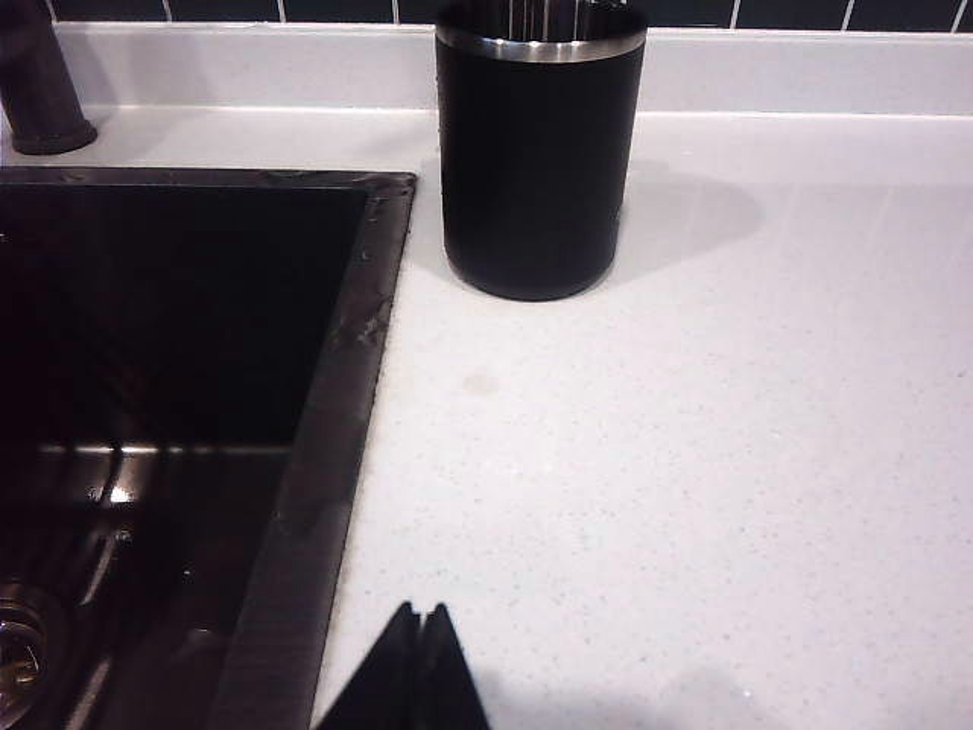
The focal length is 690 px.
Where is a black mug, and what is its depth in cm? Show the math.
Pixel: (534, 143)
Endpoints: (440, 150), (630, 150)
Size in pixels = 630 - 440 = 190 px
Real size ≈ 8.1 cm
Depth = focal length · real size / size in pixels = 690 · 8.1 / 190 = 29.4 cm
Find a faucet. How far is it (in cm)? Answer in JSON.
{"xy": [44, 92], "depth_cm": 41.8}
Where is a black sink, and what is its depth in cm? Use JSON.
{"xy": [167, 380], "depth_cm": 47.0}
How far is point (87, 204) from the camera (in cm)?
39.4
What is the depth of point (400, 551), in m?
0.21
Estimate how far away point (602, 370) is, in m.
0.28
